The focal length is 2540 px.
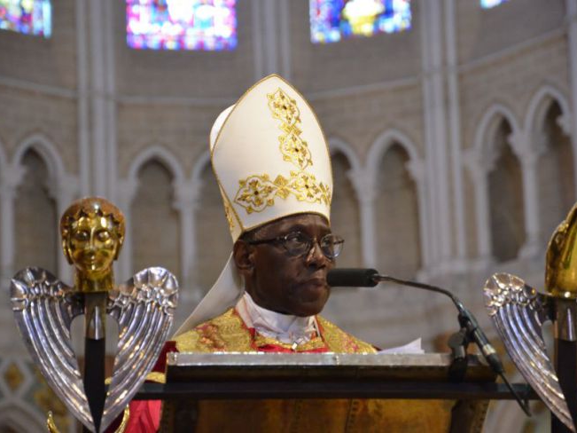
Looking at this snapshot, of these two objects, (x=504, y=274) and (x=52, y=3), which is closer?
(x=504, y=274)

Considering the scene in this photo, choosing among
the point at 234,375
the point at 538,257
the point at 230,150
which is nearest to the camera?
the point at 234,375

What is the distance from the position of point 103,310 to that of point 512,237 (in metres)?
20.9

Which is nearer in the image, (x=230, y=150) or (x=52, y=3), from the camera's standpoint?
(x=230, y=150)

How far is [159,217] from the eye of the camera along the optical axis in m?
28.6

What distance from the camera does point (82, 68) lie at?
28.2m

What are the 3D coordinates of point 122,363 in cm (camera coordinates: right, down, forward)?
(-40, 35, 610)

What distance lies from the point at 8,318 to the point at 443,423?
19760 millimetres

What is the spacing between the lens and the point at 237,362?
5909mm

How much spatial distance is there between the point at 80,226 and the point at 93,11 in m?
22.5

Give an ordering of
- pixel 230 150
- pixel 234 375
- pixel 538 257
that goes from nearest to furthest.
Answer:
pixel 234 375 → pixel 230 150 → pixel 538 257

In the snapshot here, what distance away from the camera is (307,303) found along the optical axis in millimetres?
8148

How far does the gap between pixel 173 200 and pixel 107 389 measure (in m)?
22.6

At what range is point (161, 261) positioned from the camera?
1112 inches

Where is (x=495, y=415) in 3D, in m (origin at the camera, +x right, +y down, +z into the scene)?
(2.06, 1.98, 25.19)

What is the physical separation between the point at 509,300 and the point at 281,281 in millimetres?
1657

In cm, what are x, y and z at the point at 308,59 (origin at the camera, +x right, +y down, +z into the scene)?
(23, -178, 2873)

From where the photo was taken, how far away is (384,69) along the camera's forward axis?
28188 millimetres

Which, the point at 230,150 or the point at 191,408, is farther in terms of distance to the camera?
the point at 230,150

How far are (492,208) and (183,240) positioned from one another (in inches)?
141

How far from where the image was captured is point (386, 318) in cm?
2695

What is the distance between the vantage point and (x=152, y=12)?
1147 inches

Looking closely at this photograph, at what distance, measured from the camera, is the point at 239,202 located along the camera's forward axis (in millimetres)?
8572
